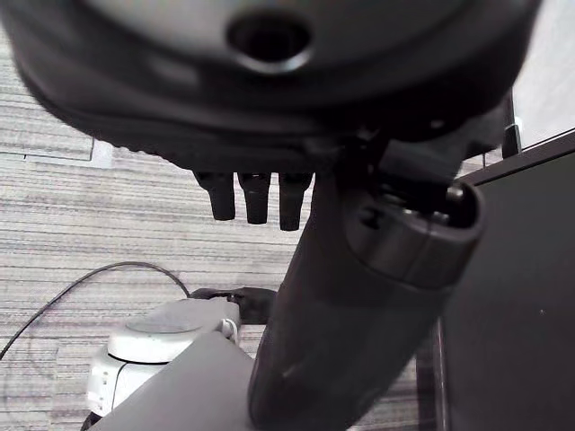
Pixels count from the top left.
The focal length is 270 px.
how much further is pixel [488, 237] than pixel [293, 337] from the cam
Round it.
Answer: The gap is 23 cm.
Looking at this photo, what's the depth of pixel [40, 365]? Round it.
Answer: 46 cm or so.
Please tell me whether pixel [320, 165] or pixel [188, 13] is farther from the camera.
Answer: It would be pixel [320, 165].
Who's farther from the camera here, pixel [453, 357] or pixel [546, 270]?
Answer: Pixel [453, 357] is farther.
